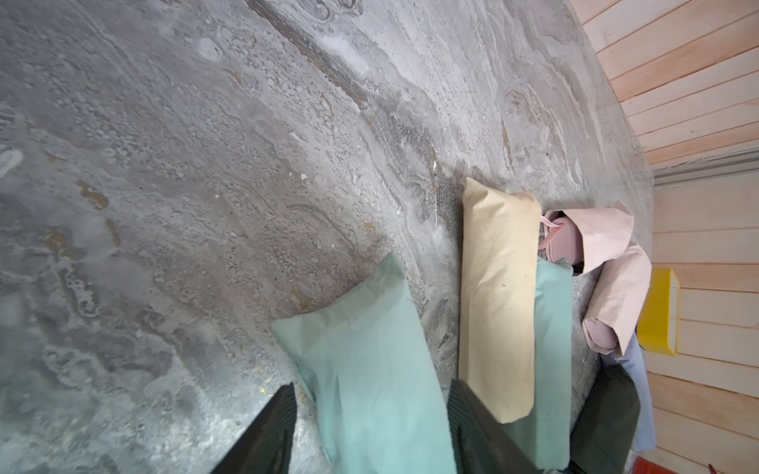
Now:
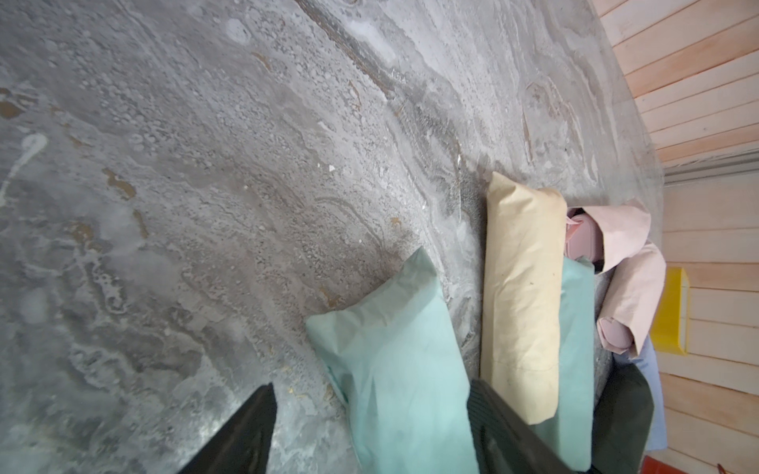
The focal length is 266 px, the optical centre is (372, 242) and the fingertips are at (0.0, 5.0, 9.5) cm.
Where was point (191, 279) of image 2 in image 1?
[162, 284]
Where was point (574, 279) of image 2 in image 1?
[551, 280]
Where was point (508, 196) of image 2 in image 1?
[481, 200]
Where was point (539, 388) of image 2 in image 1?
[512, 387]
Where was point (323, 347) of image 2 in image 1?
[288, 349]
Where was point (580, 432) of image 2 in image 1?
[558, 432]
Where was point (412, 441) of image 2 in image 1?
[378, 438]
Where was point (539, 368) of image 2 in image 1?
[512, 368]
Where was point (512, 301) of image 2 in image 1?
[486, 303]
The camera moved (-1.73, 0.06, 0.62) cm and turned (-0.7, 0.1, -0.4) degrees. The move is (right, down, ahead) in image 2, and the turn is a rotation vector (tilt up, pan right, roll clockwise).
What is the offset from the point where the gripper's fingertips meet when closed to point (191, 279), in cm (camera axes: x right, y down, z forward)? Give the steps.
Same point in image 1: (162, 284)
Lens distortion: small
Corrected for the turn = (162, 284) rotated by (0.7, -0.1, 0.4) degrees = (161, 279)
Parallax in x = 161 - 191 = -30 px
Pixels from centre = 161 - 372 = -211 px
Depth = (focal length · move right - pixels from centre · move ahead) / parallax = (266 · (-1.73) - (-211) · 0.62) / (-30) = (-460.18 - (-130.82)) / (-30) = -329.36 / (-30) = 11.0 cm
Right of the camera = (x - centre x) · depth / focal length = (191 - 372) · 11.0 / 266 = -7.5 cm
Down from the camera = (y - centre y) · depth / focal length = (279 - 242) · 11.0 / 266 = 1.5 cm
From the fingertips = (right, down, depth) - fingertips = (-7.5, 1.5, 11.0) - (0.0, 5.0, 9.5) = (-7.5, -3.5, 1.5) cm
Would closing now pinch that exact spot? no
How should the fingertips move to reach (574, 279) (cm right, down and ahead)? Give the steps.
Same point in image 1: (551, 280)
Lens distortion: small
Corrected for the turn = (551, 280) rotated by (0.7, -0.1, 0.4) degrees = (550, 278)
Parallax in x = 550 - 574 = -24 px
Pixels from centre = 550 - 372 = 178 px
Depth = (focal length · move right - pixels from centre · move ahead) / parallax = (266 · (-1.73) - 178 · 0.62) / (-24) = (-460.18 - 110.36) / (-24) = -570.54 / (-24) = 23.8 cm
Right of the camera ≈ 18.1 cm
Down from the camera ≈ 3.1 cm
From the fingertips = (right, down, depth) - fingertips = (18.1, 3.1, 23.8) - (0.0, 5.0, 9.5) = (18.1, -1.9, 14.3) cm
Would closing now pinch that exact spot? no
